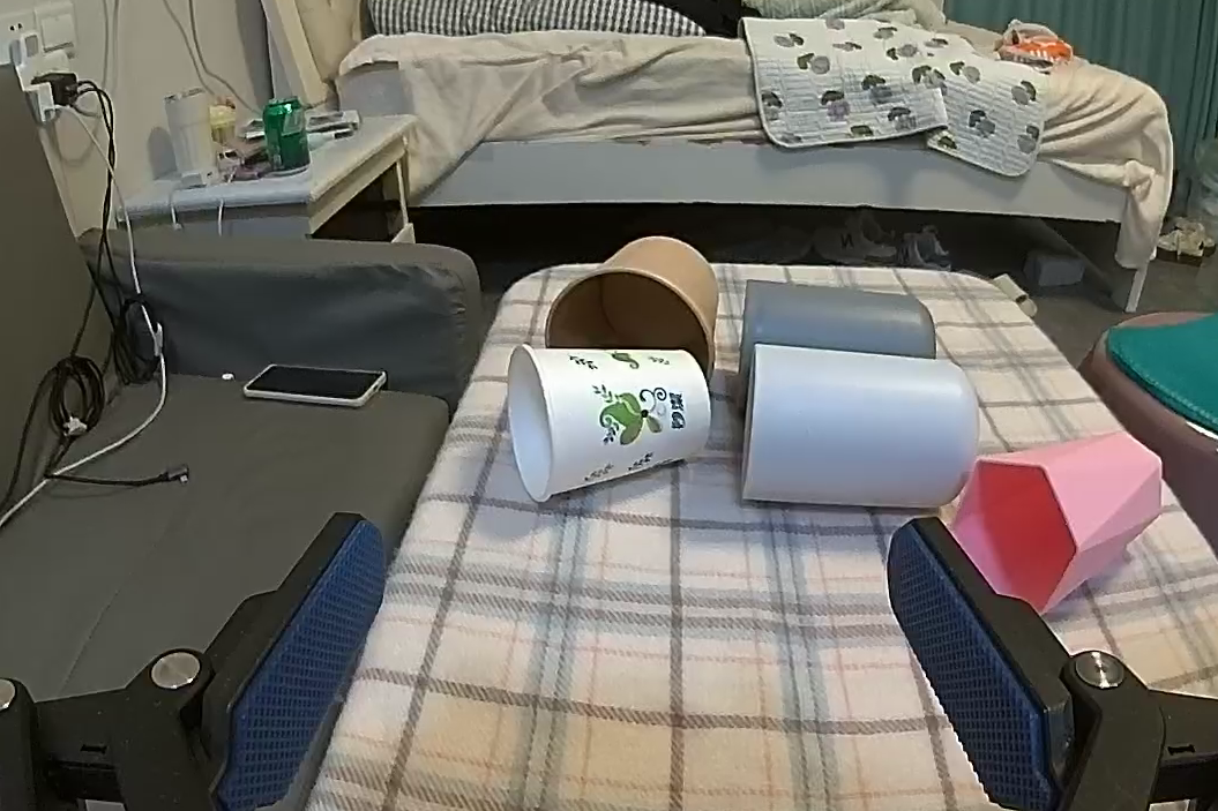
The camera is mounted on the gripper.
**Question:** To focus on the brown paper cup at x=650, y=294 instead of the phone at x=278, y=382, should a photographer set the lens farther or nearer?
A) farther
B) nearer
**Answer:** B

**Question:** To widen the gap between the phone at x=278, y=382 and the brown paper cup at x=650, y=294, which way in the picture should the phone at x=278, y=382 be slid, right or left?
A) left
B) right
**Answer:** A

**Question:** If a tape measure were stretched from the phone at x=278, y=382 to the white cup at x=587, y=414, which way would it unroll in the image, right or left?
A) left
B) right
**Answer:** B

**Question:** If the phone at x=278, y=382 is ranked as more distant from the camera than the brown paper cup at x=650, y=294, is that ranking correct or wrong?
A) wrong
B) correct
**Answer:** B

